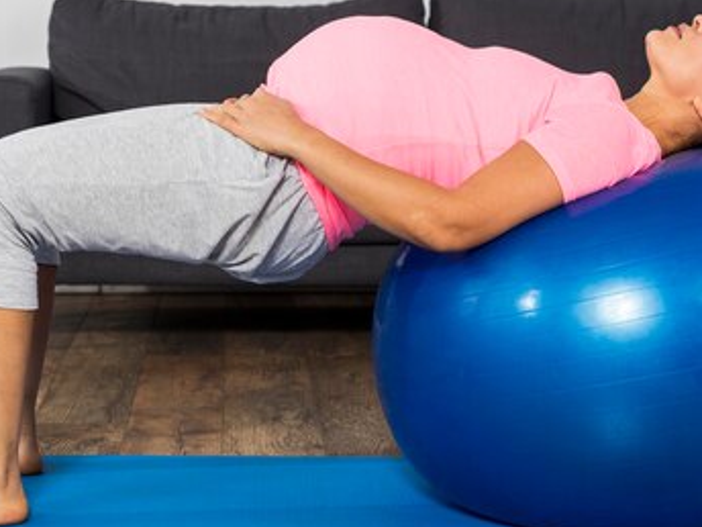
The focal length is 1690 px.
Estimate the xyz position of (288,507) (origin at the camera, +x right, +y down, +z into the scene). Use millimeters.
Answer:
(-91, 355, 2469)

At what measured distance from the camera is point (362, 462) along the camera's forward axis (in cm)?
277

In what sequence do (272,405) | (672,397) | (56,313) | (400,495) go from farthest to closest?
1. (56,313)
2. (272,405)
3. (400,495)
4. (672,397)

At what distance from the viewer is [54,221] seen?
7.58 feet

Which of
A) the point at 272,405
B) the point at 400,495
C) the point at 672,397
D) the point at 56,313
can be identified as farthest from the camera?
the point at 56,313

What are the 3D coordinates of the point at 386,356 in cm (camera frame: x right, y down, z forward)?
(5, 13, 238)

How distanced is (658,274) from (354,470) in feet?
2.43

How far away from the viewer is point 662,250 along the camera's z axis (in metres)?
2.17

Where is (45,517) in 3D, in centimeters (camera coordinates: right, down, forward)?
(-43, 36, 240)

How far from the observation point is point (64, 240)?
92.4 inches

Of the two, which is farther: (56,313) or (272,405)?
(56,313)

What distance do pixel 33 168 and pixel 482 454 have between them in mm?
717

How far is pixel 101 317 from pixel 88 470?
1628 millimetres

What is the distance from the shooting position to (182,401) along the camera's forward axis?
10.8 feet

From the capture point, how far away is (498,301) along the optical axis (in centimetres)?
220

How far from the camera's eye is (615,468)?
2188 mm

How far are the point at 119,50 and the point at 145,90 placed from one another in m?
0.13

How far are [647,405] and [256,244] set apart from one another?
589 millimetres

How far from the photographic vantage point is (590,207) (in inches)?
88.0

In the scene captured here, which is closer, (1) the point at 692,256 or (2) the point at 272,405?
(1) the point at 692,256

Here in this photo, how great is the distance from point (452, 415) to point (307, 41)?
58cm

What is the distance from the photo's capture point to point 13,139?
234 cm

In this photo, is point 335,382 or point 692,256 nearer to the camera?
point 692,256
